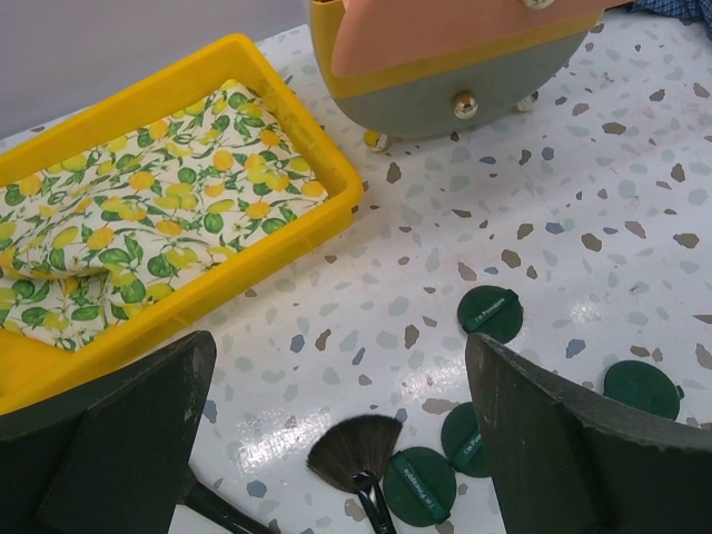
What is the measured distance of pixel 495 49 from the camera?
13.04 inches

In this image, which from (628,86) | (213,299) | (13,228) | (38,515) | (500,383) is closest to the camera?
(38,515)

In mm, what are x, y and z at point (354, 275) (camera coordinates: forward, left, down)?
(387, 8, 4)

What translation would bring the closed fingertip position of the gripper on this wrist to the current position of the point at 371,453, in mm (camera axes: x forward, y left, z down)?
(170, -14, 110)

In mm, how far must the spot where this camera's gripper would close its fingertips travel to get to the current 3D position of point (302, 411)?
219

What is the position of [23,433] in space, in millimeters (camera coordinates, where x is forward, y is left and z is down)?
(67, 53, 25)

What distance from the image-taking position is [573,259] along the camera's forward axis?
37.0 centimetres

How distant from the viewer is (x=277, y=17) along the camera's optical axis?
21.06 inches

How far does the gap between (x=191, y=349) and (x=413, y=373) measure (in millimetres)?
245

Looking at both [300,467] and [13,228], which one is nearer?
[300,467]

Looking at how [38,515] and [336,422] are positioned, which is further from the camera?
[336,422]

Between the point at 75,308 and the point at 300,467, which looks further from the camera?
the point at 75,308

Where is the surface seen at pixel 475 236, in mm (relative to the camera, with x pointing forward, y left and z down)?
(389, -101, -31)

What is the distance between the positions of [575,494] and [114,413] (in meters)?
0.089

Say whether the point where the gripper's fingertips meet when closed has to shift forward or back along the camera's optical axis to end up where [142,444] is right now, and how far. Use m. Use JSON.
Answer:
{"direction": "back", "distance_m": 0.050}

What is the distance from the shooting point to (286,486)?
32.4cm

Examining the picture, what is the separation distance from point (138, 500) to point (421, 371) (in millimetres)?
270

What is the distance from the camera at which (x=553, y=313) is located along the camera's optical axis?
35.3cm

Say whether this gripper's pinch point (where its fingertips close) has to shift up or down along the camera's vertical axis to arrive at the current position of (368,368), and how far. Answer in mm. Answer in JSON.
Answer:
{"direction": "down", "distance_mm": 55}

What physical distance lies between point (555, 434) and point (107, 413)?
0.087 metres

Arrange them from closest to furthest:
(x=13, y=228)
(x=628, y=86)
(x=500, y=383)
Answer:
(x=500, y=383) < (x=13, y=228) < (x=628, y=86)

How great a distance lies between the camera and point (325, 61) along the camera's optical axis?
0.309m

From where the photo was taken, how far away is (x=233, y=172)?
0.415m

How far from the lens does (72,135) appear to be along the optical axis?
1.386 ft

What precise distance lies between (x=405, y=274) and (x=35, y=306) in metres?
0.340

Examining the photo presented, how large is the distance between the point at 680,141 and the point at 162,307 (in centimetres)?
48.1

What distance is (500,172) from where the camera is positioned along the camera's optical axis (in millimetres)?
412
